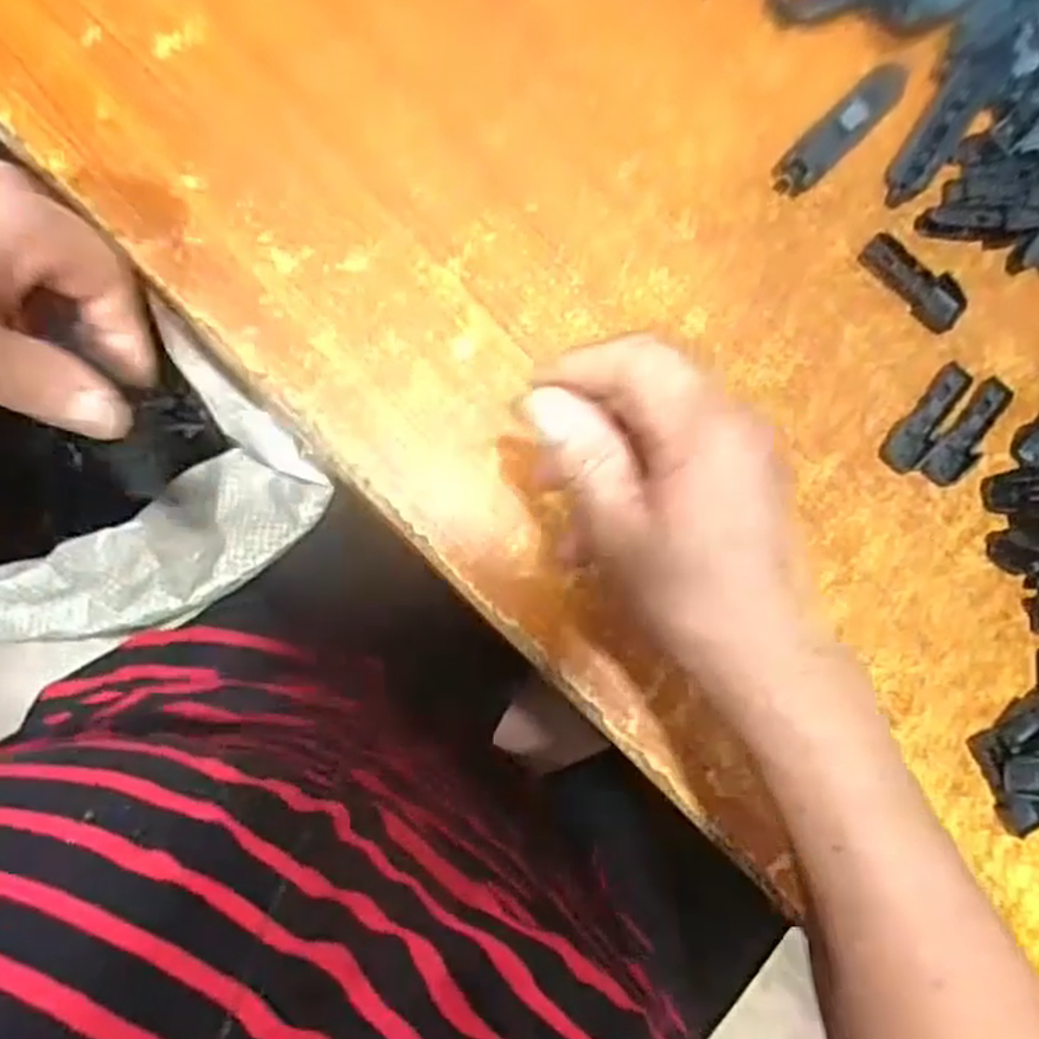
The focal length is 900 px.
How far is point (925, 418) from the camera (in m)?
0.391
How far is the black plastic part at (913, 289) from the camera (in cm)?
39.0
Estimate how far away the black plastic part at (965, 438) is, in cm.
39.6
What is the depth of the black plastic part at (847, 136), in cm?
38.1
